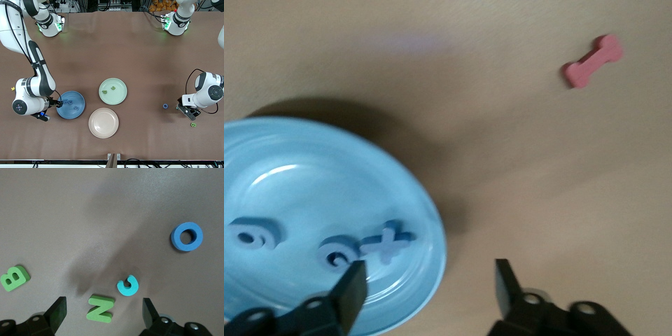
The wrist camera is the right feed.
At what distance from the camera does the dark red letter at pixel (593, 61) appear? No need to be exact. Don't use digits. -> sixteen centimetres
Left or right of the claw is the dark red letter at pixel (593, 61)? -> right
